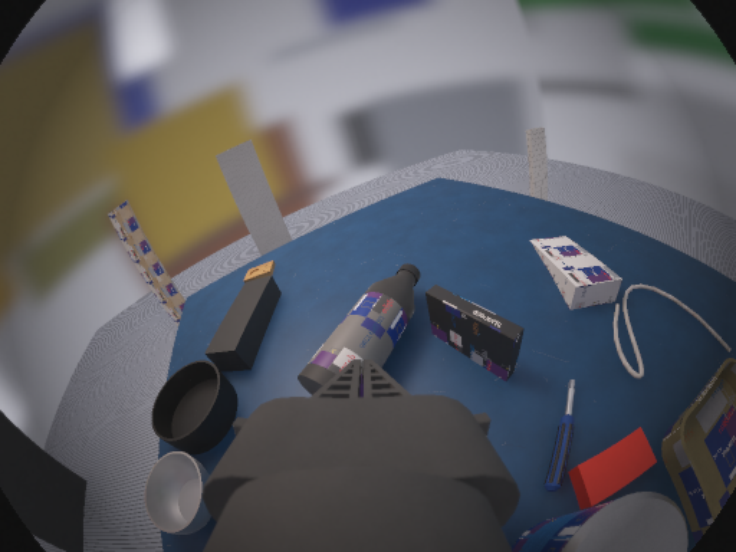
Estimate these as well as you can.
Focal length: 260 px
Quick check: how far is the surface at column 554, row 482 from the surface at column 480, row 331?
roughly 144 millimetres
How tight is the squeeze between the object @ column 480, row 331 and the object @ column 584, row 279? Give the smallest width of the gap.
roughly 114 millimetres
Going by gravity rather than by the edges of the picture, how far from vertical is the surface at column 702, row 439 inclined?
roughly 90°
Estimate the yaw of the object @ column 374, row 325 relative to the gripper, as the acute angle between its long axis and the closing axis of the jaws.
roughly 58°
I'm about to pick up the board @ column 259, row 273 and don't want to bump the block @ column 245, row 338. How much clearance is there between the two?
roughly 75 millimetres
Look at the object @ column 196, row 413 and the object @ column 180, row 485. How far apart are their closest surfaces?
roughly 13 millimetres
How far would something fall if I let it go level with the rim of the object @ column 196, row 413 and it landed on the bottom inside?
roughly 35 millimetres
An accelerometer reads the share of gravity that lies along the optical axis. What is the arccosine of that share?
roughly 58°
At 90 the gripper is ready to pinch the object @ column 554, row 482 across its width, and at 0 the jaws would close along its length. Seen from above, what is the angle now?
roughly 56°
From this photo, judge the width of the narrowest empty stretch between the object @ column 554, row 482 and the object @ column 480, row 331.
roughly 56 millimetres
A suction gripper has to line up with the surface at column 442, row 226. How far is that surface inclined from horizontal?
roughly 0°
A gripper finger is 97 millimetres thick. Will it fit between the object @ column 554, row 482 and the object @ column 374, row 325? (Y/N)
Y
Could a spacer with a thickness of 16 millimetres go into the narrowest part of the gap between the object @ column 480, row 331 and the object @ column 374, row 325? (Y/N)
Y
